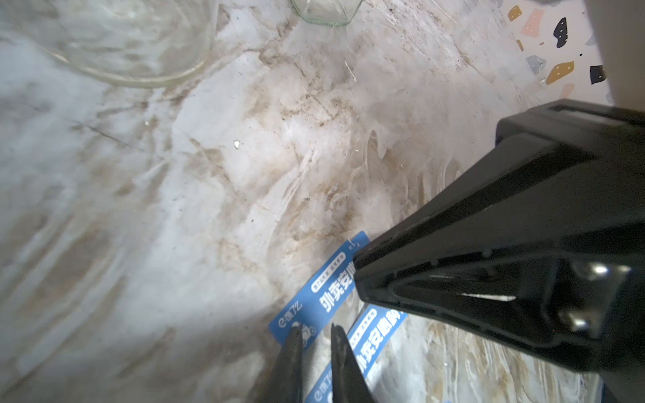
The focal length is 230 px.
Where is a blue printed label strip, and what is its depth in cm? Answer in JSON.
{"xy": [312, 308], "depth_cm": 10.4}
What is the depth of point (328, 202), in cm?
12.5
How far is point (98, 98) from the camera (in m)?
0.089
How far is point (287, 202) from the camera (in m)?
0.114
